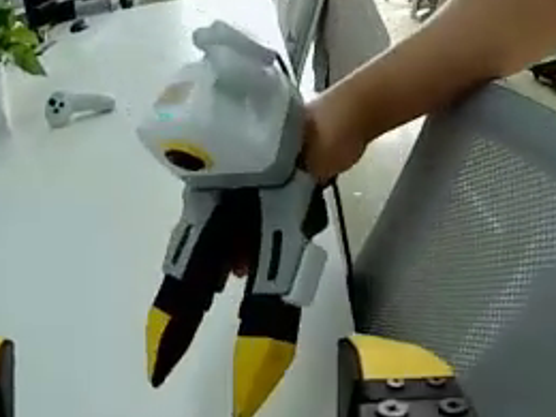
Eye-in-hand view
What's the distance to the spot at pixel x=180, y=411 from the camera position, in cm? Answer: 28.6 cm
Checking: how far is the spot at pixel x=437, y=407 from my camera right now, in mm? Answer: 84 mm
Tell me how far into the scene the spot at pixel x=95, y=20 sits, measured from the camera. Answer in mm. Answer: 1630 mm
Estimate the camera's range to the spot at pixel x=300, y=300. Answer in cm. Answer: 22.7 cm
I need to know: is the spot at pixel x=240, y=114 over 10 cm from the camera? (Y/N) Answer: Y
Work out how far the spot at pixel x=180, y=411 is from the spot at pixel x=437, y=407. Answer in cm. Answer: 24.4 cm
